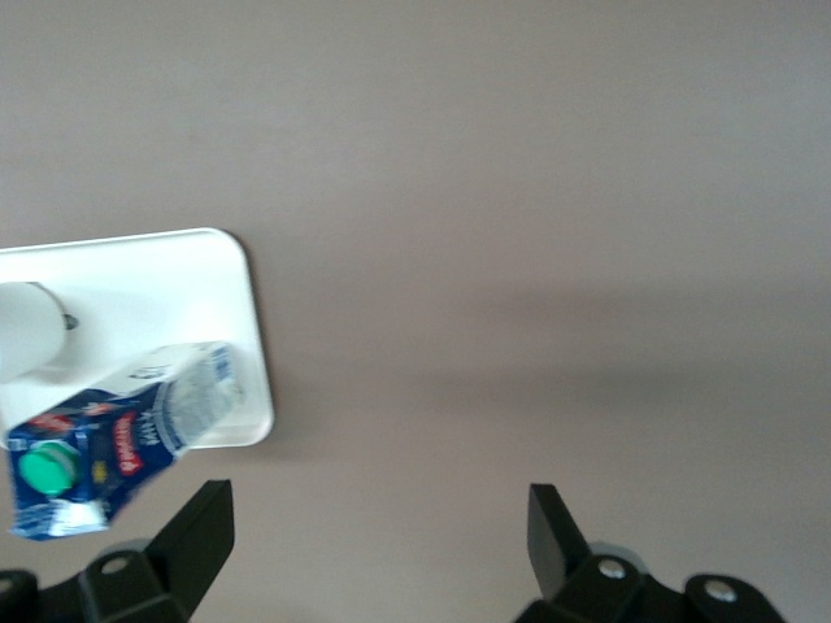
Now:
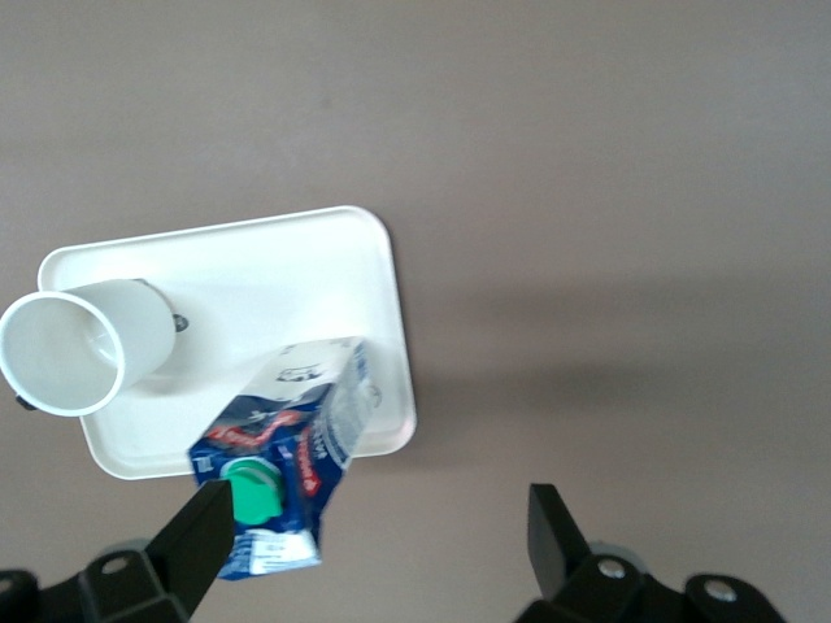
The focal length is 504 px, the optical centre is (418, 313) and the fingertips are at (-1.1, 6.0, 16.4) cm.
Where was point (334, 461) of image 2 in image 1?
[166, 448]
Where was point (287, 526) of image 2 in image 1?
[78, 497]
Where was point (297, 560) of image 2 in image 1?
[85, 525]
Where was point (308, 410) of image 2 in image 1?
[122, 404]
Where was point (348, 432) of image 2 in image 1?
[192, 424]
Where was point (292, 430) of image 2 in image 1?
[91, 419]
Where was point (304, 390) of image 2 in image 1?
[139, 386]
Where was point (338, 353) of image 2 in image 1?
[190, 356]
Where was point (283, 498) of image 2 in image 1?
[76, 474]
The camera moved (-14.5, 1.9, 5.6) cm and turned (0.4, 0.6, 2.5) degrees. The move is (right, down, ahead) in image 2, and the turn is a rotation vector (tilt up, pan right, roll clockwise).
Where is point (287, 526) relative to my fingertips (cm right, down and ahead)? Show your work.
Same point in image 1: (78, 497)
Lens distortion: small
Corrected for the turn = (78, 497) rotated by (-0.4, -0.6, -2.5) degrees = (78, 517)
Shift in x = 78 - 287 = -209 px
Pixels from centre = 78 - 418 = -340 px
Depth = (focal length * move right - pixels from centre * move ahead) / shift = (504 * (-14.5) - (-340) * 5.6) / (-209) = (-7308 - (-1904)) / (-209) = -5404 / (-209) = 25.9 cm
Right of the camera = (x - centre x) * depth / focal length = (287 - 418) * 25.9 / 504 = -6.7 cm
Down from the camera = (y - centre y) * depth / focal length = (526 - 313) * 25.9 / 504 = 10.9 cm
From the fingertips = (right, down, depth) - fingertips = (-6.7, 10.9, 25.9) - (-1.1, 6.0, 16.4) = (-5.6, 4.9, 9.5) cm
Would closing now pinch that exact spot? no
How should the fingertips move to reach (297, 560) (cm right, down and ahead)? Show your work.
Same point in image 1: (85, 525)
Lens distortion: small
Corrected for the turn = (85, 525) rotated by (-0.4, -0.6, -2.5) degrees = (86, 545)
Shift in x = 86 - 297 = -211 px
Pixels from centre = 86 - 418 = -332 px
Depth = (focal length * move right - pixels from centre * move ahead) / shift = (504 * (-14.5) - (-332) * 5.6) / (-211) = (-7308 - (-1859.2)) / (-211) = -5448.8 / (-211) = 25.8 cm
Right of the camera = (x - centre x) * depth / focal length = (297 - 418) * 25.8 / 504 = -6.2 cm
Down from the camera = (y - centre y) * depth / focal length = (560 - 313) * 25.8 / 504 = 12.6 cm
From the fingertips = (right, down, depth) - fingertips = (-6.2, 12.6, 25.8) - (-1.1, 6.0, 16.4) = (-5.1, 6.6, 9.4) cm
Would closing now pinch that exact spot? no
